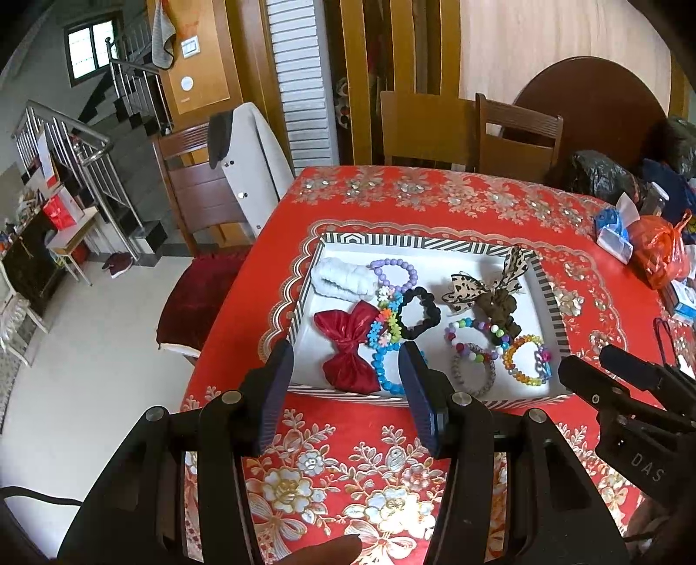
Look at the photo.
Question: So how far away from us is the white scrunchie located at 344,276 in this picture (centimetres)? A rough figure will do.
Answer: Approximately 33 centimetres.

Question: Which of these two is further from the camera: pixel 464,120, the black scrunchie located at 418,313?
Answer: It's pixel 464,120.

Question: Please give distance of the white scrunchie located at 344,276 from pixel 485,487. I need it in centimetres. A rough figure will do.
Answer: Close to 29 centimetres.

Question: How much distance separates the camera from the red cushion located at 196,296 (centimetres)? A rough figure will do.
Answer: Its depth is about 80 centimetres.

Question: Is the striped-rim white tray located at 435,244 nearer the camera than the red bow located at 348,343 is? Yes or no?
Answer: no

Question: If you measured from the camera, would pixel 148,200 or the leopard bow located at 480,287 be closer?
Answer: The leopard bow located at 480,287 is nearer.

